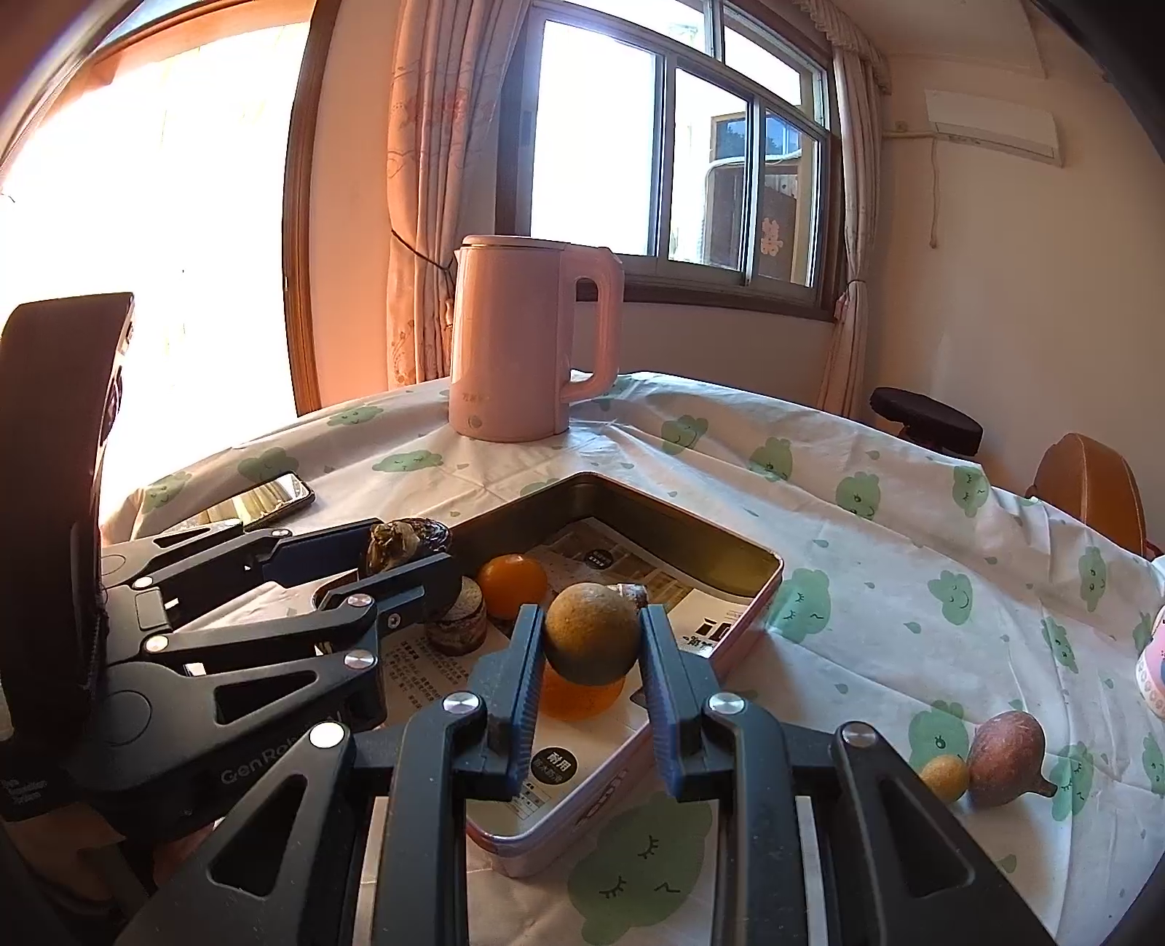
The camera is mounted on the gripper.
**Jaw opening for the brownish round fruit at pixel x=592, y=625 (millimeters)? Roughly is fine.**
around 23 mm

**How far do you reckon the orange at pixel x=511, y=583 is from the brownish round fruit at pixel x=592, y=625 (millimeters)? Roughly is fine.**
around 125 mm

**Between the orange at pixel x=511, y=583 and the brownish round fruit at pixel x=592, y=625, which is nearer the lens?**
the brownish round fruit

